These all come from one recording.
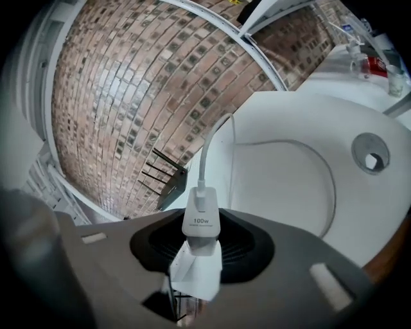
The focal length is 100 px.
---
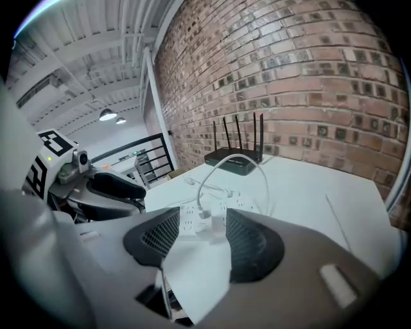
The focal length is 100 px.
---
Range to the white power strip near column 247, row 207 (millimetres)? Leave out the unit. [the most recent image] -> 200
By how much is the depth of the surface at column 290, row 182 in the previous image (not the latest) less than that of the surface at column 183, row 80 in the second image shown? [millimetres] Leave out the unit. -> 675
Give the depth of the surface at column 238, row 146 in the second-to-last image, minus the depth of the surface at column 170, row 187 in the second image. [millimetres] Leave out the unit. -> -101
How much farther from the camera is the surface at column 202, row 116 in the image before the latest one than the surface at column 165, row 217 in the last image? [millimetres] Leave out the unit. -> 391
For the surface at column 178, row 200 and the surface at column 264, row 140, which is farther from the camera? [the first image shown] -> surface at column 178, row 200
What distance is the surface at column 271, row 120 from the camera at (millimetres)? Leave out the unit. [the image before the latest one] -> 219
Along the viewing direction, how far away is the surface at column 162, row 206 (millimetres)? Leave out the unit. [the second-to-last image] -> 479
